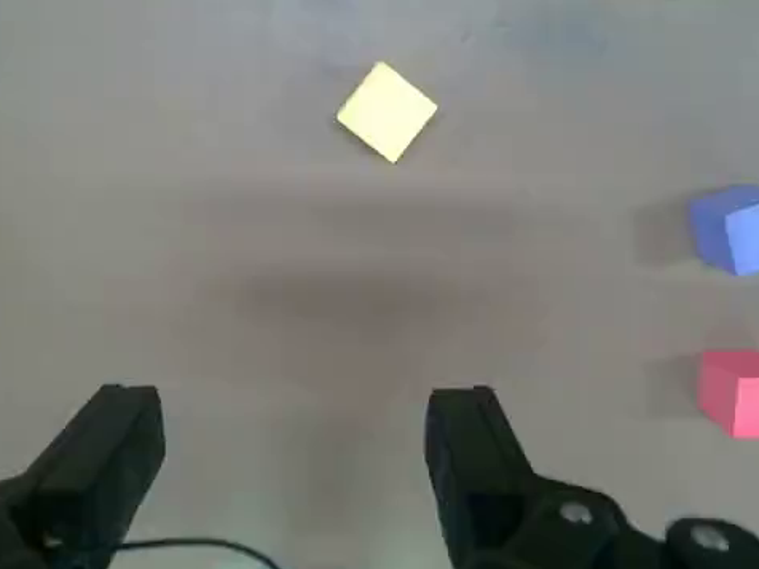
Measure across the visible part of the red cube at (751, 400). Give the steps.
True size ≈ 8.5 cm
Edge pixels: (751, 351), (751, 437)
Apparent size = 437 - 351 = 86 px
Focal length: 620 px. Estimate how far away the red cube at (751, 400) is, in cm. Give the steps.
Depth = focal length × true size / apparent size = 620 × 8.5 / 86 = 61.3 cm
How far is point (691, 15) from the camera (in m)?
0.560
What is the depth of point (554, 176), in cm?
58.8
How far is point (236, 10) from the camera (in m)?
0.560
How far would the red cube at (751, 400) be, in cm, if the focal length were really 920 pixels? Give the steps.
Depth = focal length × true size / apparent size = 920 × 8.5 / 86 = 90.9 cm
